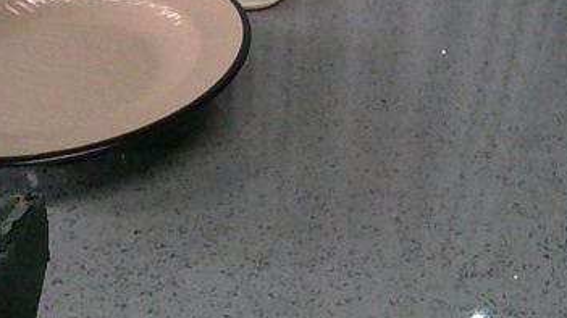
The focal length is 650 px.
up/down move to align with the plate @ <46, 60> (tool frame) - 12.5 cm down.
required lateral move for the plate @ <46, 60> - Left.
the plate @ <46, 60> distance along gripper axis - 26.9 cm.
